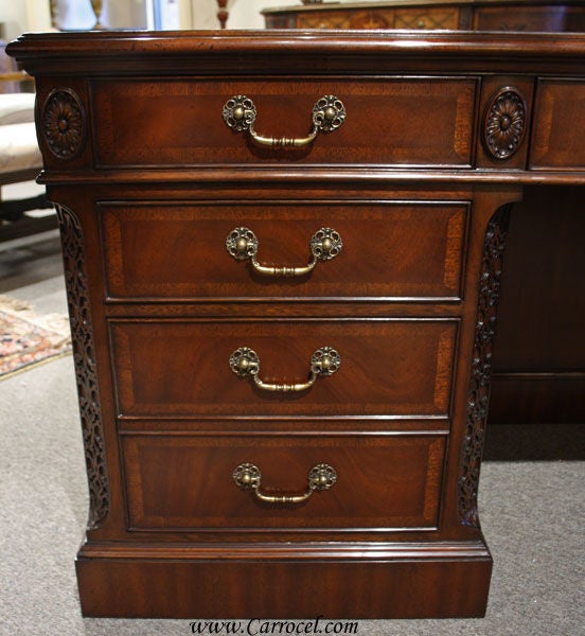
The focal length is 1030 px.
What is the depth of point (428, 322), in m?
1.232
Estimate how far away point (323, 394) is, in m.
1.263
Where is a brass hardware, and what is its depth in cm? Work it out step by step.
Position in the image: (248, 115)
Endpoints: (224, 120), (344, 120)
Span in the image = 344 − 224 = 120 px
Real span ≈ 13.3 cm
Depth = focal length × real span / span in the image = 1030 × 13.3 / 120 = 114.2 cm
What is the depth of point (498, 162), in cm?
116.1
